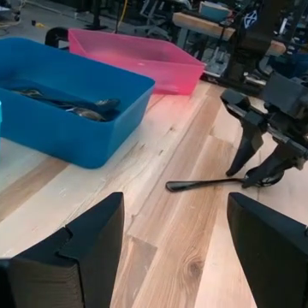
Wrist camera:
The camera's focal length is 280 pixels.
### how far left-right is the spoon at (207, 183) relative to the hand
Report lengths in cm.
Right: 5.9 centimeters.

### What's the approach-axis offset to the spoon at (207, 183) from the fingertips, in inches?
8.4 inches.

